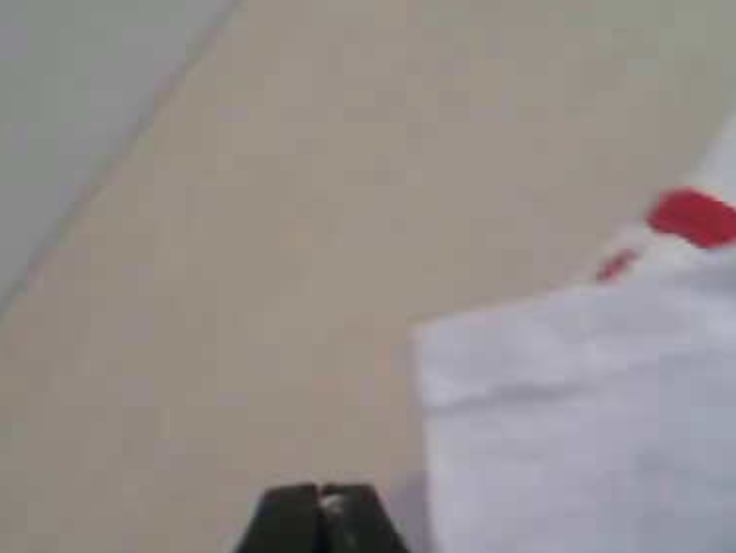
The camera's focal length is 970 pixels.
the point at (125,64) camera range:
37.6 cm
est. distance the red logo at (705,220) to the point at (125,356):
20.8 cm
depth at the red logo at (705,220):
26.4 cm
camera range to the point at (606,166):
28.8 cm
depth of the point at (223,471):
31.8 cm
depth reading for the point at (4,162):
36.5 cm
